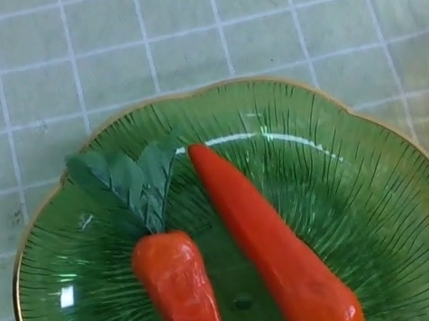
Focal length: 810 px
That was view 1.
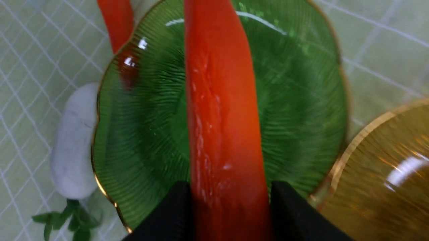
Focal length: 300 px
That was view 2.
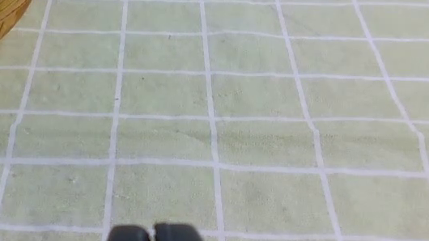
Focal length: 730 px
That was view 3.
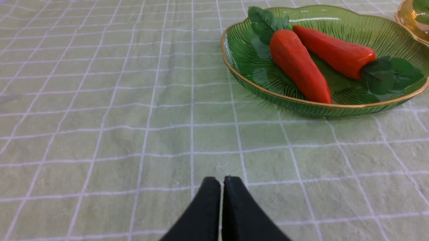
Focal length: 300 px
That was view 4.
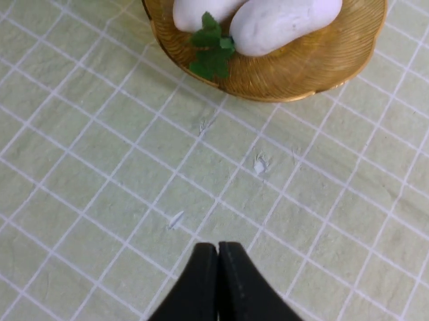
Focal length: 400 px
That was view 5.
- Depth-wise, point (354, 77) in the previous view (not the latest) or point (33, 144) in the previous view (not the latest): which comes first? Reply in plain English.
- That would be point (33, 144) in the previous view (not the latest).
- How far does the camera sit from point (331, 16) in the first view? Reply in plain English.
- Depth: 527 millimetres.
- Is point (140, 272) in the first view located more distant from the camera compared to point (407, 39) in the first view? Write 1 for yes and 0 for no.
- 0
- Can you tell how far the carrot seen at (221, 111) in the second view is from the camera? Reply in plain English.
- About 104 millimetres from the camera.
